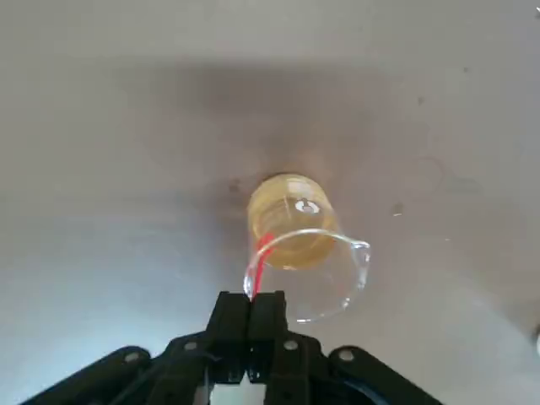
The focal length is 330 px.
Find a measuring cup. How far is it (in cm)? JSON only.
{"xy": [299, 254], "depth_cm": 26.9}
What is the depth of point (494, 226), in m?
0.316
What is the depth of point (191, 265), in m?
0.312
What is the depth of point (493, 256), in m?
0.334
